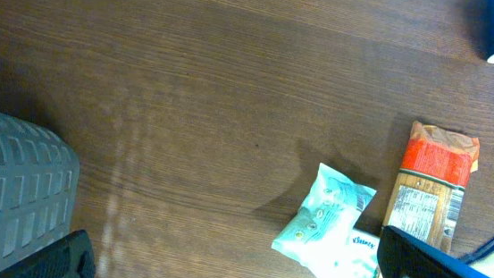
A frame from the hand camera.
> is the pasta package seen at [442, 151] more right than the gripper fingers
yes
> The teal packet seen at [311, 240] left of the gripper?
no
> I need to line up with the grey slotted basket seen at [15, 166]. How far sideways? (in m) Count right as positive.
-0.173
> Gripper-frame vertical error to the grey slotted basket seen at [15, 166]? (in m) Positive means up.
-0.044
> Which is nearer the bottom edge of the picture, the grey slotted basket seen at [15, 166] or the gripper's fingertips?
the gripper's fingertips
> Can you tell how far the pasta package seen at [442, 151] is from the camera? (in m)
0.355
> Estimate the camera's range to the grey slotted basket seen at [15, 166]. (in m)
0.224
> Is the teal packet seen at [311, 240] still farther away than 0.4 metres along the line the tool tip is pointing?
no
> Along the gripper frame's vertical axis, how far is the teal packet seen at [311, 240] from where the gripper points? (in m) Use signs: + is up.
-0.178
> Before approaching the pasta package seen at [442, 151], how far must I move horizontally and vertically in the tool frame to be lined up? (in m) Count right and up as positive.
[0.253, -0.095]
